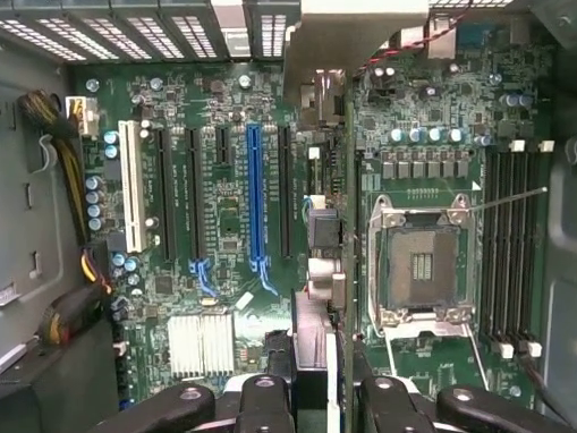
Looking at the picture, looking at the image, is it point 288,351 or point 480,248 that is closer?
point 288,351

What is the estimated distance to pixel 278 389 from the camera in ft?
0.345

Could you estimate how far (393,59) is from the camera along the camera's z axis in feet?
0.972

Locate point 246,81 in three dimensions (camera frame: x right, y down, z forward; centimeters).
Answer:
(-2.8, -9.0, 29.5)

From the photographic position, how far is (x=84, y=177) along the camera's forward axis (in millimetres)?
299

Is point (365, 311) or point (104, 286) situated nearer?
point (104, 286)

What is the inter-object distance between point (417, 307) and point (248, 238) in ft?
0.424

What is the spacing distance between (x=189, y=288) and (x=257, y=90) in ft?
0.470

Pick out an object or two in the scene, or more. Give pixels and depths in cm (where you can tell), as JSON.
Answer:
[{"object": "gpu", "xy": [336, 214]}, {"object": "motherboard", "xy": [211, 226], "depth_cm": 30.6}, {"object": "CPU socket", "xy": [421, 264], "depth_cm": 31.5}]

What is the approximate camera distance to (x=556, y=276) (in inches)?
12.22

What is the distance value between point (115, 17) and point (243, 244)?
0.161m

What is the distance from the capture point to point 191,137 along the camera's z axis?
0.966ft

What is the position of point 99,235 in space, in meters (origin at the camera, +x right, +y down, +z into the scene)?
(-0.129, 0.013, 0.303)

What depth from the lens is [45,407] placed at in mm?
207

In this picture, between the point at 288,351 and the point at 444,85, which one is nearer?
the point at 288,351

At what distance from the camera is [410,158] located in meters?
0.306

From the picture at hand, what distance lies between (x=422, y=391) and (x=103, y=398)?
222 mm

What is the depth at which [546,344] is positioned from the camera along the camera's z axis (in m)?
0.321
